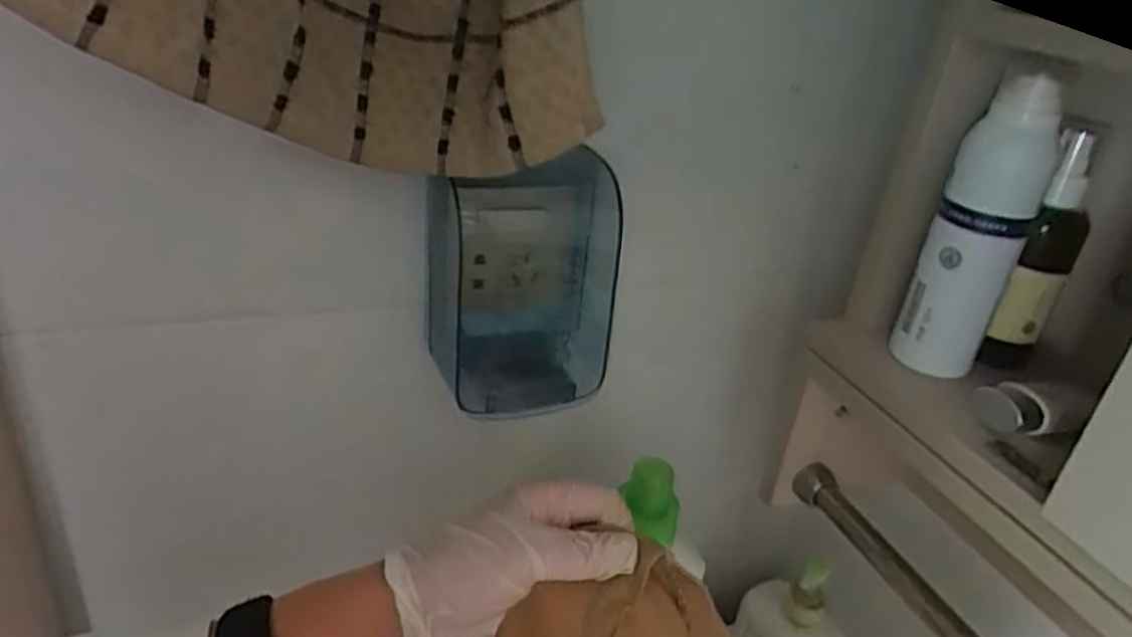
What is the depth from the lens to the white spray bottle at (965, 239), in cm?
42.3
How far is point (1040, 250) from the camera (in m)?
0.42
